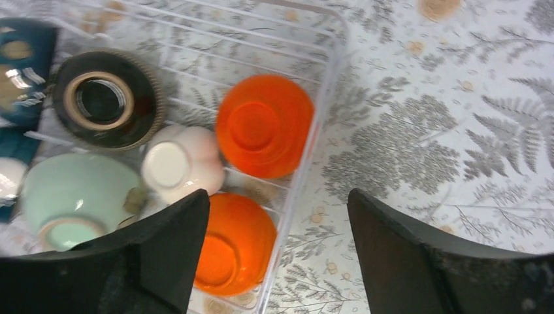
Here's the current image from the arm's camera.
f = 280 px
side shift to align with the dark patterned bowl at [108, 98]	left: 16 cm
the teal bowl at [83, 194] horizontal side vs hand	left
closer_to_gripper the orange bowl at [241, 232] vs the white bowl at [181, 165]	the orange bowl
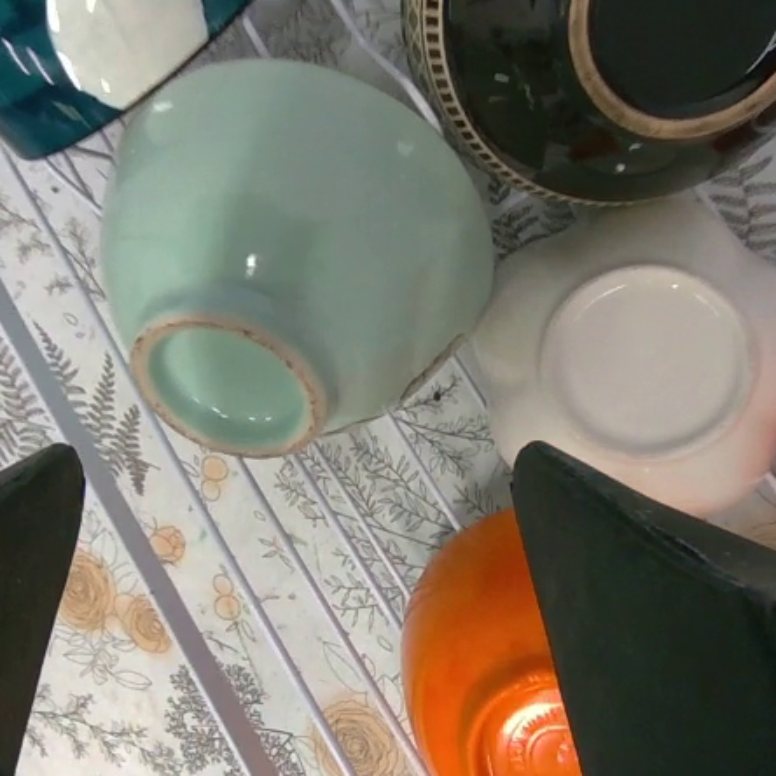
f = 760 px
side shift to align with the dark patterned bowl at [619, 58]	right: 7 cm
